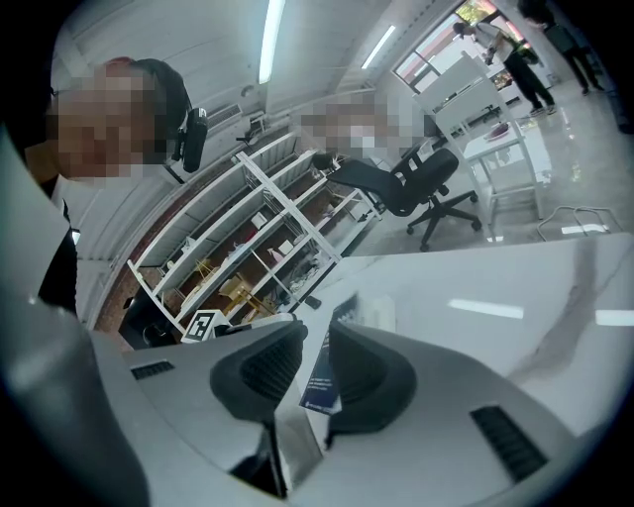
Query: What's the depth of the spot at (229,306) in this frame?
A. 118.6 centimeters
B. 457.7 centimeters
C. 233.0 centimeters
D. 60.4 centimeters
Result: A
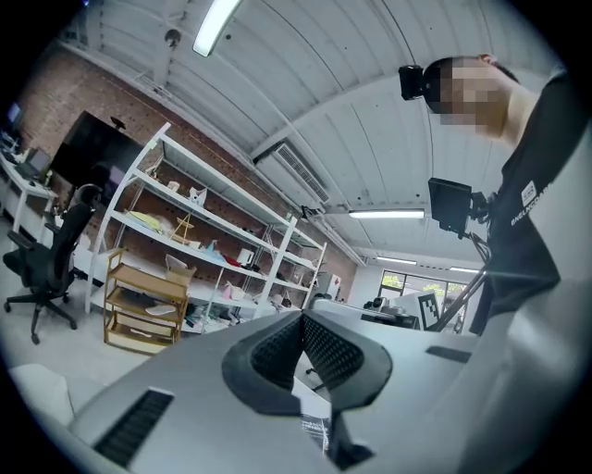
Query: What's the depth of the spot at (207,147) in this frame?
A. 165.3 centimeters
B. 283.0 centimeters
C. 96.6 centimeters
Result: A
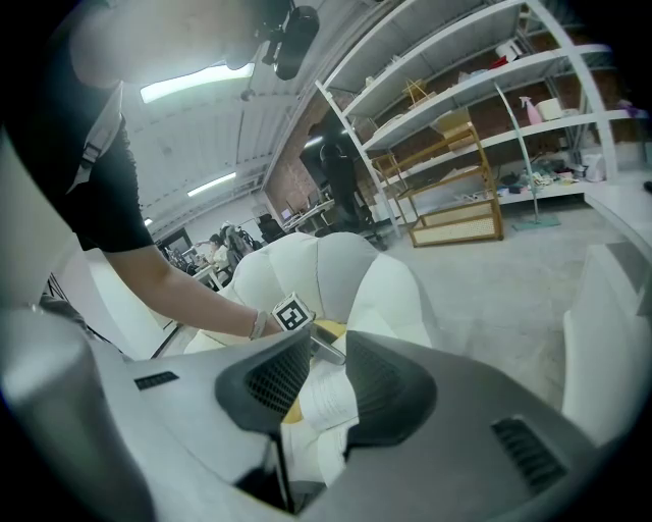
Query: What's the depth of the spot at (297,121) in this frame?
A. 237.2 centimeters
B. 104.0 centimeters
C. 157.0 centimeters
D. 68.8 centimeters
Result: A
